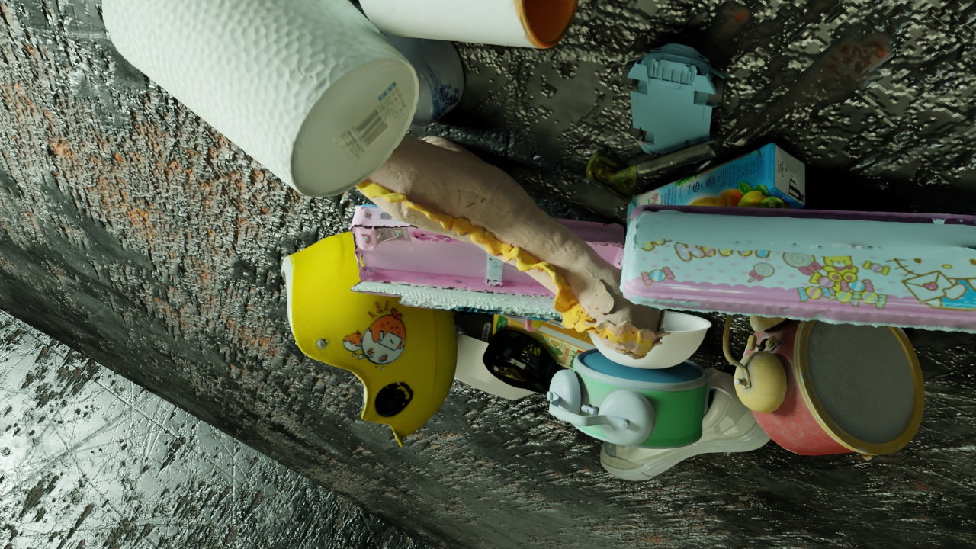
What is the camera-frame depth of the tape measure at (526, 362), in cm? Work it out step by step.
Opposite edges: (488, 342), (554, 374)
Actual size parallel to the image plane ≈ 7.7 cm
Size in pixels = √((554 − 488)² + (374 − 342)²) = 73 px
Focal length ≈ 700 px
Distance from the camera = focal length × actual size ÷ size in pixels = 700 × 7.7 ÷ 73 = 73.8 cm
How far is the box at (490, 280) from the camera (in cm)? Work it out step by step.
Opposite edges: (354, 242), (622, 261)
Actual size parallel to the image plane ≈ 22.7 cm
Size in pixels = √((622 − 354)² + (261 − 242)²) = 269 px
Distance from the camera = focal length × actual size ÷ size in pixels = 700 × 22.7 ÷ 269 = 59.1 cm
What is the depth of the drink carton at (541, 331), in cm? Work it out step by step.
Opposite edges: (495, 314), (578, 353)
Actual size parallel to the image plane ≈ 9.7 cm
Size in pixels = √((578 − 495)² + (353 − 314)²) = 92 px
Distance from the camera = focal length × actual size ÷ size in pixels = 700 × 9.7 ÷ 92 = 73.8 cm
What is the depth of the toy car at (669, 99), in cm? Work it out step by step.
Opposite edges: (668, 44), (668, 153)
Actual size parallel to the image plane ≈ 6.9 cm
Size in pixels = 153 − 44 = 109 px
Distance from the camera = focal length × actual size ÷ size in pixels = 700 × 6.9 ÷ 109 = 44.3 cm
